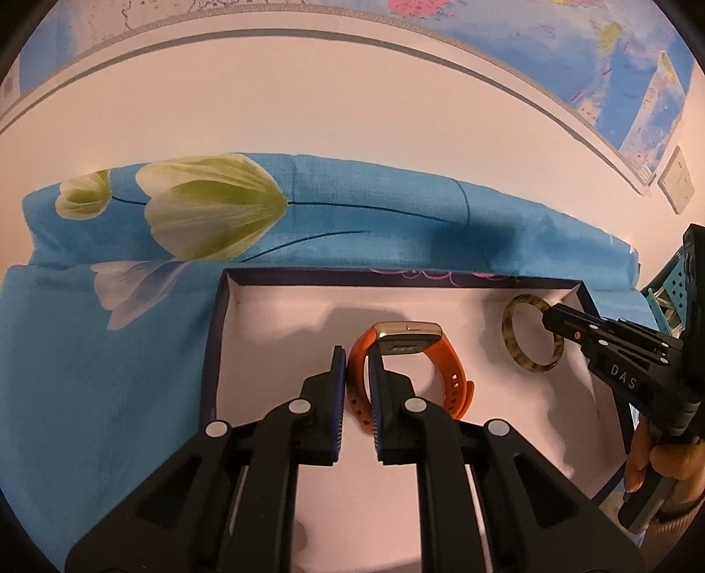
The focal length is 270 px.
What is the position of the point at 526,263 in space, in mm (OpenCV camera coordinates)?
(190, -23, 258)

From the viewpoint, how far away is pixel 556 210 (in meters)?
0.245

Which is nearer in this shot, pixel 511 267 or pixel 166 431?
pixel 166 431

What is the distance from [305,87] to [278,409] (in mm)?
180

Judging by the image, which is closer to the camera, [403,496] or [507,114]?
[403,496]

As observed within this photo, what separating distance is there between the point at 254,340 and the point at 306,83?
16.3 centimetres

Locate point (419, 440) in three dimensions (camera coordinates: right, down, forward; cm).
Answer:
(1.8, 4.4, 6.5)

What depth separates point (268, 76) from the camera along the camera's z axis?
130 millimetres

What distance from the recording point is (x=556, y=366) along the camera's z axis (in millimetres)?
169

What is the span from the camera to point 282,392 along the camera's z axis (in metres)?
0.126

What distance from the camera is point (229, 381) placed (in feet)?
0.391

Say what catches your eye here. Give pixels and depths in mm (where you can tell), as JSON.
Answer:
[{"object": "box", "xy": [212, 353], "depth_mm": 107}, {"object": "orange watch", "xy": [410, 370]}]

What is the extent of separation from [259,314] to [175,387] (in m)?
0.065

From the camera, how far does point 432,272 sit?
15.7cm

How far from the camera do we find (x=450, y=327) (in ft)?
0.558

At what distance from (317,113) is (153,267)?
156 mm

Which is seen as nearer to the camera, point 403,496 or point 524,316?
point 403,496

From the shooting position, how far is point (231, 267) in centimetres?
12.9
